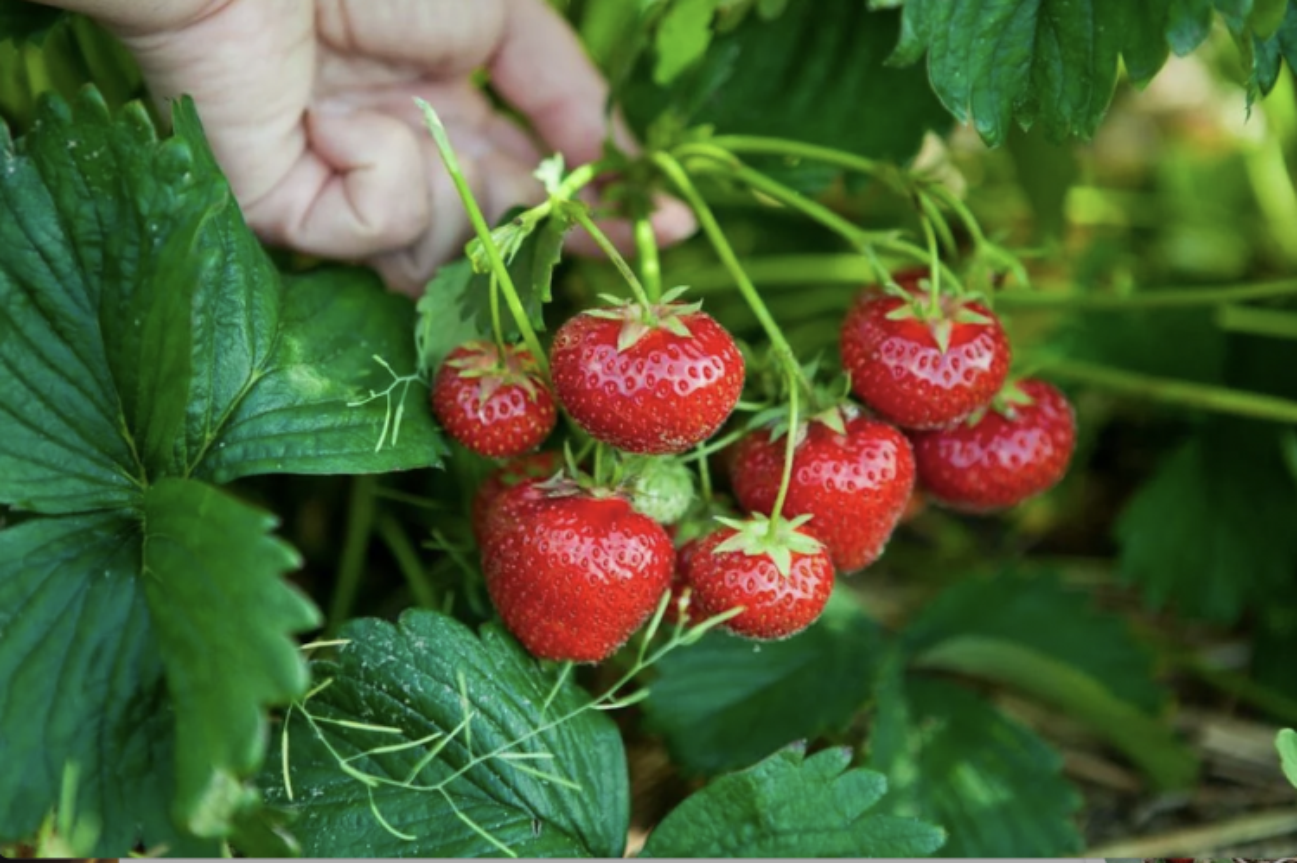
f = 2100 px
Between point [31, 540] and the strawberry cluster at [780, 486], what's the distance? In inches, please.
~4.9 in
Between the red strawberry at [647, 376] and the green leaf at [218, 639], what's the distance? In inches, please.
~3.1 in
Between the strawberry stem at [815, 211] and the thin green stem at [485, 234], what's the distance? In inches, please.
~2.7 in
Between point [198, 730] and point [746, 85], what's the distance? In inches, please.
~8.0 in
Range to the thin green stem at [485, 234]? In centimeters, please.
~34.8 cm
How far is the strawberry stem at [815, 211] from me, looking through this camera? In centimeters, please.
~38.3 cm
